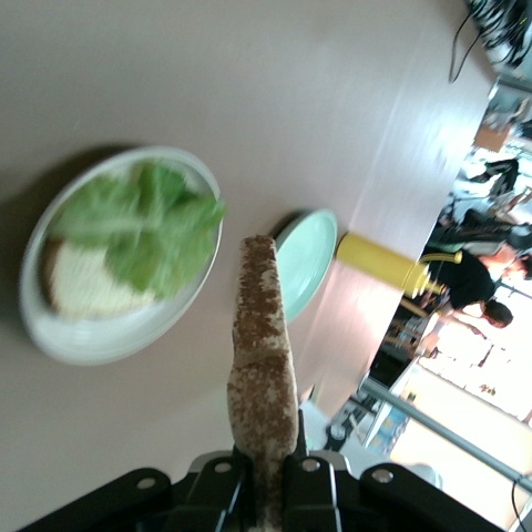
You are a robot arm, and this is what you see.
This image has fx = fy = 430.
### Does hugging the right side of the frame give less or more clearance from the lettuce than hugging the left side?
more

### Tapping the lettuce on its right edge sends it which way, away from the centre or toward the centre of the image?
away from the centre

